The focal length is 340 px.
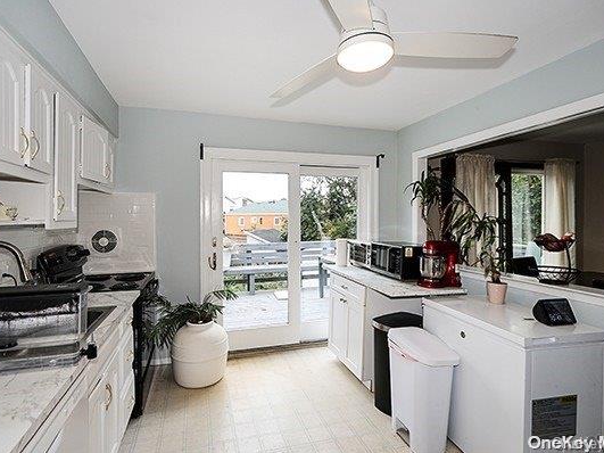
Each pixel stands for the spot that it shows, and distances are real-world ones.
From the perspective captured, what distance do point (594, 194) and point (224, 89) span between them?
10.2ft

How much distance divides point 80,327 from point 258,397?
1701 mm

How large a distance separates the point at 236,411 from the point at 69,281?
1526mm

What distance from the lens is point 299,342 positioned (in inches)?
145

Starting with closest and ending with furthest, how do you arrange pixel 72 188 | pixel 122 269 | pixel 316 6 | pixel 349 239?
pixel 316 6
pixel 72 188
pixel 122 269
pixel 349 239

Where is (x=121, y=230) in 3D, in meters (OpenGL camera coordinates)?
(-1.67, -0.04, -3.17)

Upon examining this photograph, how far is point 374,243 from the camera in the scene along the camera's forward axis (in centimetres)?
321

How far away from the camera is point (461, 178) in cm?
343

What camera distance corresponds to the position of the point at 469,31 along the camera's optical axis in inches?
73.1

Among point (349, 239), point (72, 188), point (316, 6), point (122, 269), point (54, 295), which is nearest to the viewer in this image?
point (54, 295)

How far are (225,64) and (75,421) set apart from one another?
2117 mm

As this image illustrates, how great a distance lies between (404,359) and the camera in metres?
2.07

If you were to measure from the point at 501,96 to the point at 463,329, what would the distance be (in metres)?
1.78

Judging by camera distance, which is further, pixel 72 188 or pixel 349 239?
pixel 349 239

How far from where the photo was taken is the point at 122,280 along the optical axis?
8.99 ft

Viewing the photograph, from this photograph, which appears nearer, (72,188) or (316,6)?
(316,6)

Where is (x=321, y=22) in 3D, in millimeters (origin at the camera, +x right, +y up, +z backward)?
(104, 1081, -1800)

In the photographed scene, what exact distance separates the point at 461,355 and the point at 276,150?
2.49m

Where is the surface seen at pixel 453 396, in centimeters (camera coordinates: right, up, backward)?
(91, -103, -204)

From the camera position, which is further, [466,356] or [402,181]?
[402,181]

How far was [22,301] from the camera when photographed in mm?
1222

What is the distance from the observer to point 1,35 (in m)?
1.22

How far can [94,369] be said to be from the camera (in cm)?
145
